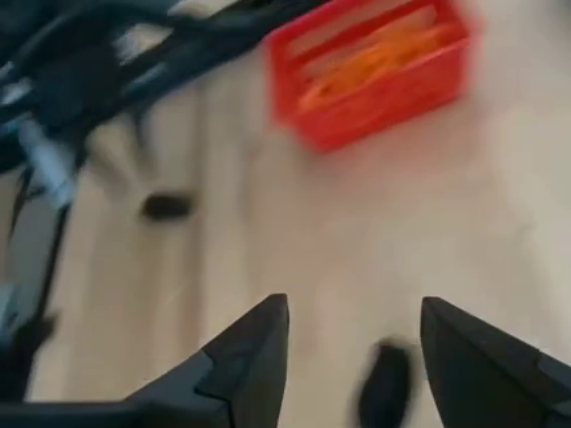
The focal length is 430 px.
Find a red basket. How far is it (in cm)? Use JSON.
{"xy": [311, 41], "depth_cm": 38.0}
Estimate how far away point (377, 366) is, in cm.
23.7
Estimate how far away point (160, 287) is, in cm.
36.3
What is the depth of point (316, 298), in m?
0.298
